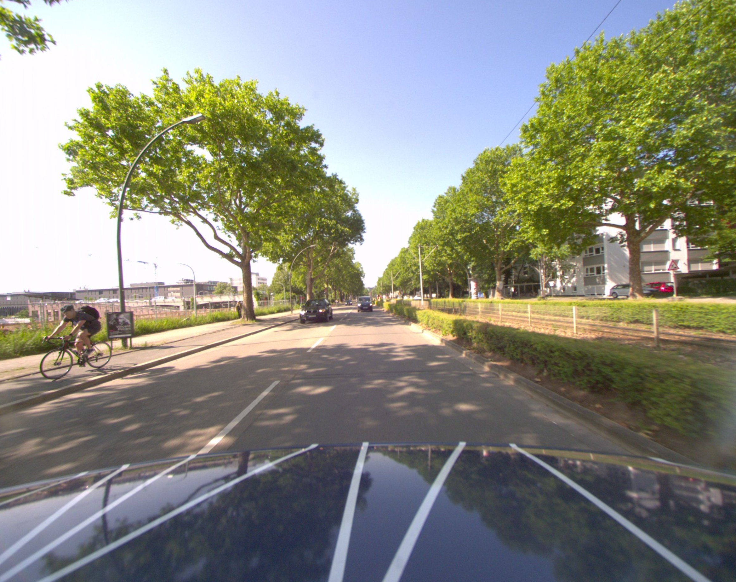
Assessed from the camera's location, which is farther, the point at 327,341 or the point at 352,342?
the point at 327,341

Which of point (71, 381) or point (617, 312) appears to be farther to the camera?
point (617, 312)

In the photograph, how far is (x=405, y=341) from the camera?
10699 millimetres

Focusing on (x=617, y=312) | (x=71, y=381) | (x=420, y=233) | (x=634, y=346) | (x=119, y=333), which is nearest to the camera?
(x=71, y=381)

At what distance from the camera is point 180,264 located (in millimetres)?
22036

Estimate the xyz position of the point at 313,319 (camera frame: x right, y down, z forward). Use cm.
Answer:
(-372, 197, 1940)

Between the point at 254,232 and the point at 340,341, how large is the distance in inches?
677

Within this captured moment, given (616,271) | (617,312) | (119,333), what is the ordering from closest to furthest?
(119,333)
(617,312)
(616,271)

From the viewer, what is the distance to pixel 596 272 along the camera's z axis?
41.2 metres

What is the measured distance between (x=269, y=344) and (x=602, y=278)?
152 feet

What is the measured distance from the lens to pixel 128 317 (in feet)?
33.2

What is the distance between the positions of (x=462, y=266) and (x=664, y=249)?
34.2m

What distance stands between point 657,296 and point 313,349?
3089 centimetres

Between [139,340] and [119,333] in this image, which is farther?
[139,340]

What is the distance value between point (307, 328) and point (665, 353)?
15183 mm

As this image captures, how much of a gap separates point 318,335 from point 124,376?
7.67 meters

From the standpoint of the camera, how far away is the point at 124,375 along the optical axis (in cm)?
717

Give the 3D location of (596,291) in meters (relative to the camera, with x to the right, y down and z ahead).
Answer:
(32.58, 0.11, 41.27)

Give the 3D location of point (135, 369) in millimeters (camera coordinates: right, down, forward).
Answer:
(-6425, 2163, 7810)

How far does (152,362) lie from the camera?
8.58m

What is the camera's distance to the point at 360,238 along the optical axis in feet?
147

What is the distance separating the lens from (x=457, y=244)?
44327 millimetres

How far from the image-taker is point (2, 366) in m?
8.49
